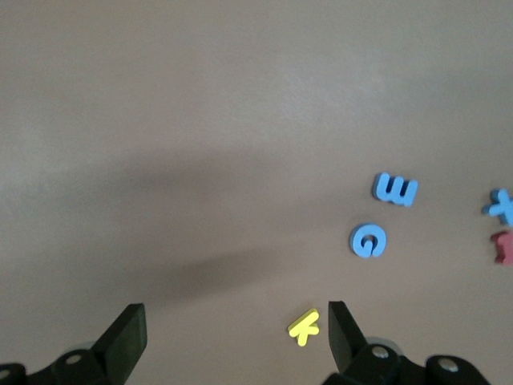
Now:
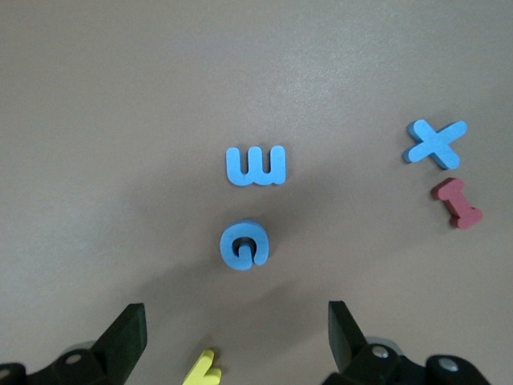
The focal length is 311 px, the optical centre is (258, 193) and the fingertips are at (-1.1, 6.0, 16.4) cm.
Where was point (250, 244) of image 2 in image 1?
[374, 241]
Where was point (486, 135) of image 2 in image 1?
out of view
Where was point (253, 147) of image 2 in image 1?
[399, 176]
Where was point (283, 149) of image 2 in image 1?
[417, 184]
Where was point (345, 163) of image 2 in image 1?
[448, 203]
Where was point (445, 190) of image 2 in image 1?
[502, 238]
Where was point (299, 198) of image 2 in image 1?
[413, 220]
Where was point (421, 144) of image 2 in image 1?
[497, 205]
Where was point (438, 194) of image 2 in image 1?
[497, 240]
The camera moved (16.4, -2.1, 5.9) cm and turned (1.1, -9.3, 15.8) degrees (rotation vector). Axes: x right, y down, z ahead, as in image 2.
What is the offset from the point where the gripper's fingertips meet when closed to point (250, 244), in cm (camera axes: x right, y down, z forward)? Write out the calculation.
Same point in image 1: (374, 241)
Lens distortion: small
With the camera's turn undone = (374, 241) rotated by (-1.1, 9.3, -15.8) degrees = (446, 208)
Disparity in x = 446 - 250 = 196 px
Pixels from centre = 446 - 258 = 188 px
Depth = (focal length * move right - pixels from centre * move ahead) / disparity = (311 * 16.4 - 188 * 5.9) / 196 = (5100.4 - 1109.2) / 196 = 3991.2 / 196 = 20.4 cm
Right of the camera = (x - centre x) * depth / focal length = (250 - 258) * 20.4 / 311 = -0.5 cm
Down from the camera = (y - centre y) * depth / focal length = (244 - 193) * 20.4 / 311 = 3.3 cm
From the fingertips = (right, down, depth) - fingertips = (-0.5, 3.3, 20.4) - (-1.1, 6.0, 16.4) = (0.6, -2.7, 4.0) cm
Between the fingers? no
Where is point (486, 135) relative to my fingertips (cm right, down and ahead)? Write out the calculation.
Same point in image 1: out of view, so can't triangulate
Depth ≈ 19.2 cm
Right of the camera ≈ 14.3 cm
Down from the camera ≈ -3.6 cm
From the fingertips = (right, down, depth) - fingertips = (14.3, -3.6, 19.2) - (-1.1, 6.0, 16.4) = (15.4, -9.6, 2.8) cm
Between the fingers? no
